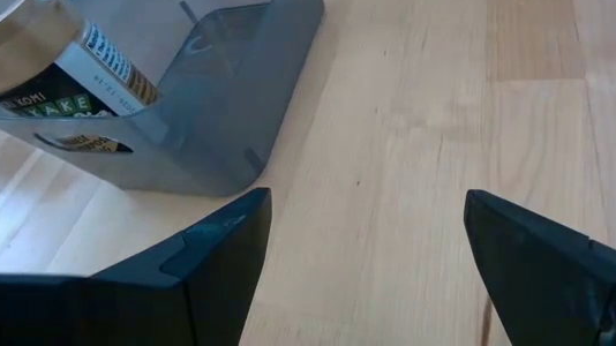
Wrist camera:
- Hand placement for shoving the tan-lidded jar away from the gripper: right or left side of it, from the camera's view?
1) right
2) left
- 1)
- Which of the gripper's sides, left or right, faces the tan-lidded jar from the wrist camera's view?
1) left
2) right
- 1)
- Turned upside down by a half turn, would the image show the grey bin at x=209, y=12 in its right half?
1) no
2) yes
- 2)
